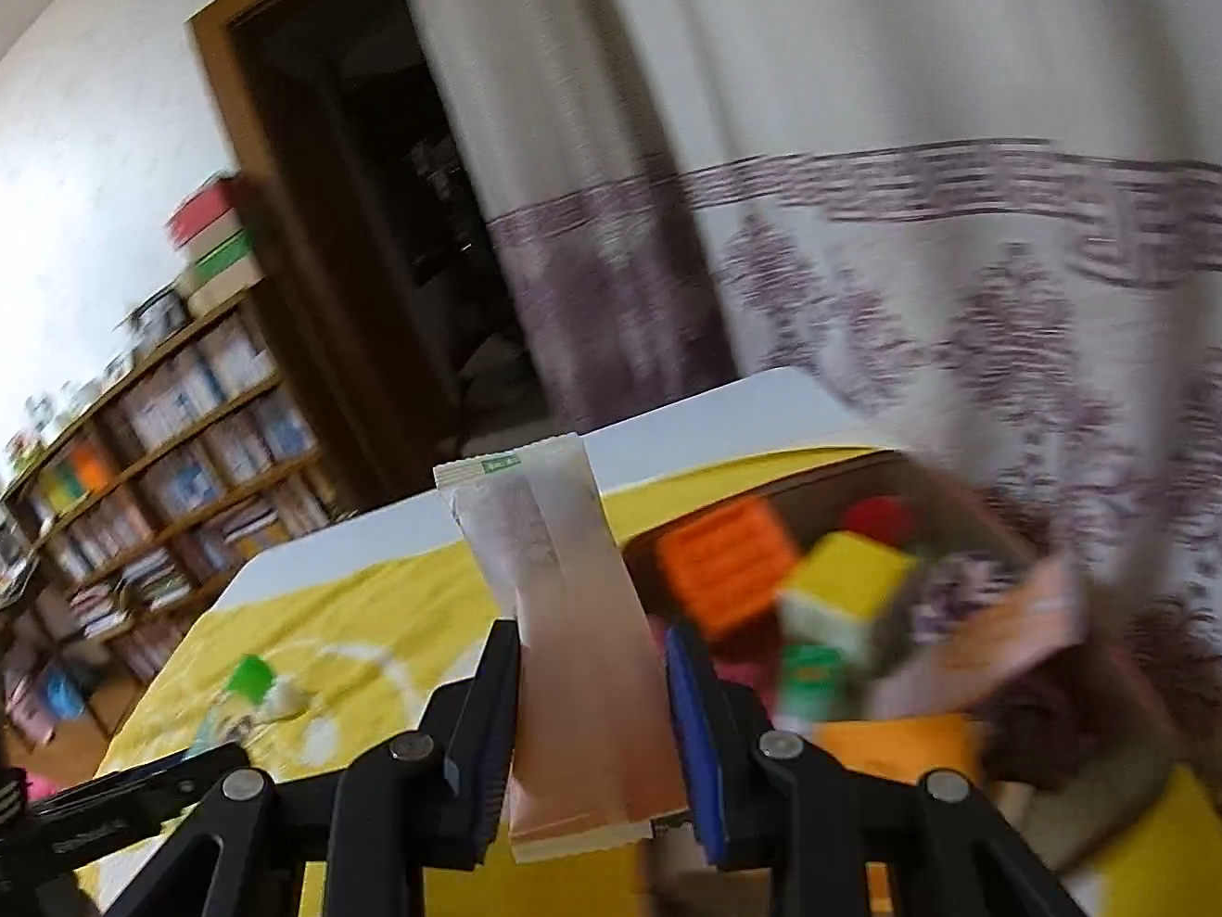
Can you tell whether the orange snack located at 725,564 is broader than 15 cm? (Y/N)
N
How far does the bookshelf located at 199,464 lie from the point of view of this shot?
151.3 cm
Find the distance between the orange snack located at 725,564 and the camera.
26.4 cm
